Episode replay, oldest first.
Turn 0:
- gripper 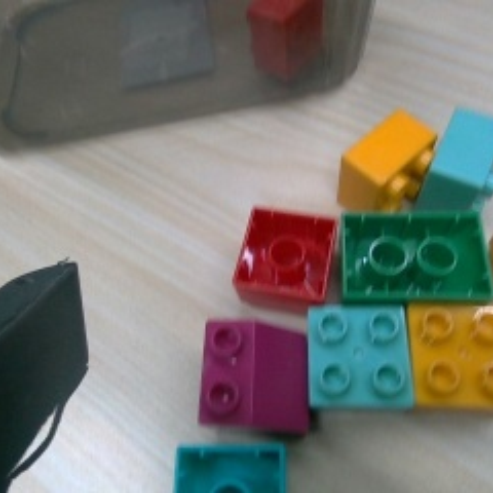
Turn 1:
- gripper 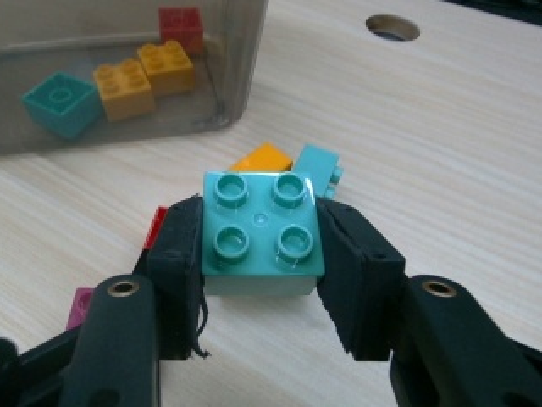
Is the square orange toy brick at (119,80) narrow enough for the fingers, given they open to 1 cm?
no

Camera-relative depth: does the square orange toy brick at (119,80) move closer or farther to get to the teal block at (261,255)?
closer

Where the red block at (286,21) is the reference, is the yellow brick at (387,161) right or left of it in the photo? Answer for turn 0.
right

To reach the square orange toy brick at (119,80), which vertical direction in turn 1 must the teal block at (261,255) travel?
up

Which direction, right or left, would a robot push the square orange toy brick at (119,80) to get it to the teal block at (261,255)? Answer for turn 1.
right

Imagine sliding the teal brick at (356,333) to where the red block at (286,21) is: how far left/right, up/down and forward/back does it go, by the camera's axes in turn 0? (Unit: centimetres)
left 2.1 cm / up 11.6 cm / forward 3.0 cm

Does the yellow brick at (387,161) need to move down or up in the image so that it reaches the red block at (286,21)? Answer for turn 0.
up

